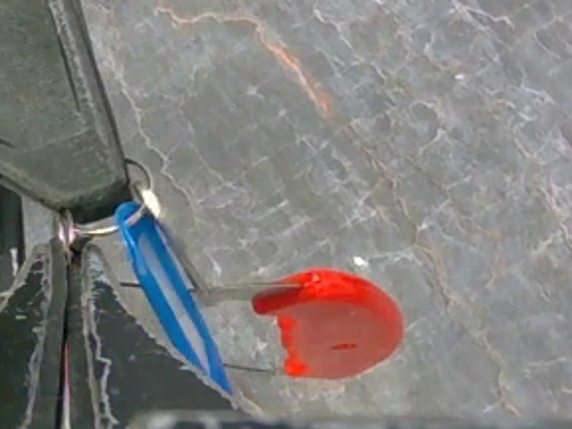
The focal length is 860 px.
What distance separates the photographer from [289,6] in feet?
1.55

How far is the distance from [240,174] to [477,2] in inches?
5.82

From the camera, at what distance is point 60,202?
147mm

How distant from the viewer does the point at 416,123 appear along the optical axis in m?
0.43

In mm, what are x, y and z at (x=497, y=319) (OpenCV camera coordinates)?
(84, 43, 390)

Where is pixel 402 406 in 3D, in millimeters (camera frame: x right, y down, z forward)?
(45, 79, 379)

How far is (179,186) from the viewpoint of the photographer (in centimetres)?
43.4

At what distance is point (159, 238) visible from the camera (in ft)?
0.52

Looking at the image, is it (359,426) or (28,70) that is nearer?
(359,426)

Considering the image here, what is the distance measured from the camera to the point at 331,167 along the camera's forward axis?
0.43 m

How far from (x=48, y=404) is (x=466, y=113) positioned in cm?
37.6

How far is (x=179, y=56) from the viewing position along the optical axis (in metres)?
0.47

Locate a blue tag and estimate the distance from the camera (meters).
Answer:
(173, 299), 0.164 meters

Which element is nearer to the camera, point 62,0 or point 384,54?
point 62,0

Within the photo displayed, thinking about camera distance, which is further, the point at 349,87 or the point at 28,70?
the point at 349,87

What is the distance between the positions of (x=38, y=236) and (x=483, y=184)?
0.21 meters

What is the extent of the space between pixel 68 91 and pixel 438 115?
1.001ft

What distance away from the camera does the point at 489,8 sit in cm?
45.6
